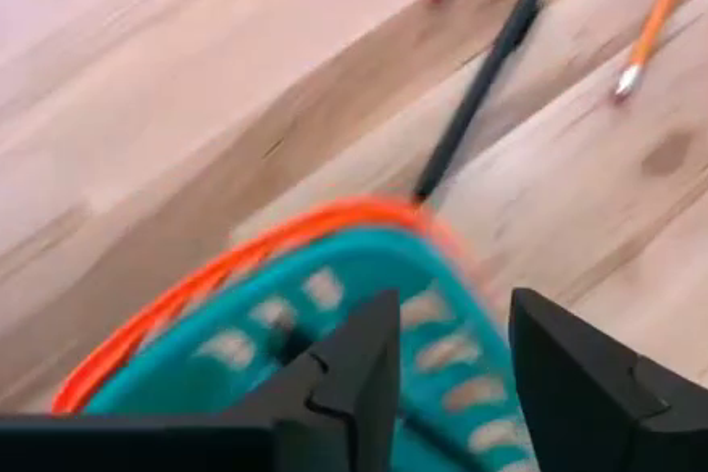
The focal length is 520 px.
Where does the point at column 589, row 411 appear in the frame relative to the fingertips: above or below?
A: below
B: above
A: below
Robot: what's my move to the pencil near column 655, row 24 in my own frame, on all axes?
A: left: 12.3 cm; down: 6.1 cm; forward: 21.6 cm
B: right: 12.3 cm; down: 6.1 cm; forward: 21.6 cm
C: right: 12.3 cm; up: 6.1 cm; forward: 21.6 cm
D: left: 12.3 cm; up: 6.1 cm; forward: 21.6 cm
C: right: 12.3 cm; up: 6.1 cm; forward: 21.6 cm
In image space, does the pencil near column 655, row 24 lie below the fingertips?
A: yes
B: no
B: no
